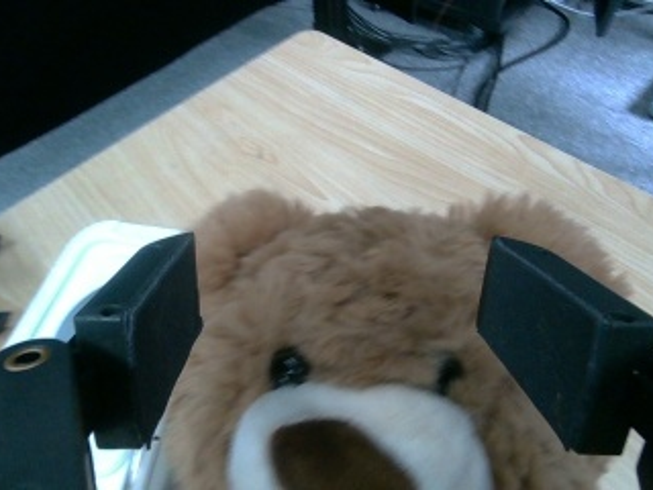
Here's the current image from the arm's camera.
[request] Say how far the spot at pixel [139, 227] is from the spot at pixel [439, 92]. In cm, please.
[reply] 35 cm
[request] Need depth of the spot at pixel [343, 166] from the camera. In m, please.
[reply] 0.44 m
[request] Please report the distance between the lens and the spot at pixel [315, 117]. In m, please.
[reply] 0.49 m
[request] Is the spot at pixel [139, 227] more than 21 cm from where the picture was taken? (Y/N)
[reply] Y
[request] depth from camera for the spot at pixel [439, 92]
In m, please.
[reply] 0.50 m
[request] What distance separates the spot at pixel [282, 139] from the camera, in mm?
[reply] 472 mm
